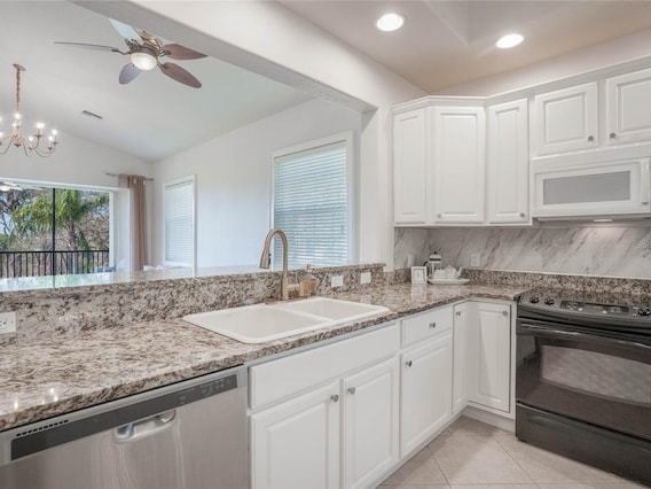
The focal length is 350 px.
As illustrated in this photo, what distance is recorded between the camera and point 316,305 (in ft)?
6.94

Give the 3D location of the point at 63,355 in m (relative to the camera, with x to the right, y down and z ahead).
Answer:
(-0.85, 0.36, 1.12)

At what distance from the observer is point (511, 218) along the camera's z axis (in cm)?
259

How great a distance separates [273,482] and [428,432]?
116 cm

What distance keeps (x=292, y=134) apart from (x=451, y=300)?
101 inches

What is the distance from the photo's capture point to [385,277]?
9.27 feet

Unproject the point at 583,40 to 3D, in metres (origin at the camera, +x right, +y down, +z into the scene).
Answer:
(1.75, -1.38, 2.48)

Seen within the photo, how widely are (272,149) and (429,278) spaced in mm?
2366

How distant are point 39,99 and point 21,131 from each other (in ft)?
3.51

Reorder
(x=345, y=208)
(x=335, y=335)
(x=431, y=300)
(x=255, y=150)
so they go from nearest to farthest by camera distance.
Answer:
(x=335, y=335), (x=431, y=300), (x=345, y=208), (x=255, y=150)

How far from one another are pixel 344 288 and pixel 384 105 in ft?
4.88

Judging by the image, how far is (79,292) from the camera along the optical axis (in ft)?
4.41

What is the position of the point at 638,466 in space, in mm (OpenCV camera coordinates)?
(1605, 1139, 1886)

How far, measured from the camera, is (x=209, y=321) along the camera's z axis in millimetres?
1629

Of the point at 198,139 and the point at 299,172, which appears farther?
the point at 198,139

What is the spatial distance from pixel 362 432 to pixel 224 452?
75 cm

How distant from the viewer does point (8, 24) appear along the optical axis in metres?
3.19

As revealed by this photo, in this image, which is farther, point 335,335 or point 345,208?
point 345,208

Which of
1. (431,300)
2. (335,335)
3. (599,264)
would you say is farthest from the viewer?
(599,264)

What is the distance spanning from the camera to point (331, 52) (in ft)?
7.68

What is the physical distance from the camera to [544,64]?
9.00ft

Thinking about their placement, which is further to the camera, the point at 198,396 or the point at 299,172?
the point at 299,172

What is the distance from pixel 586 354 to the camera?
201 centimetres
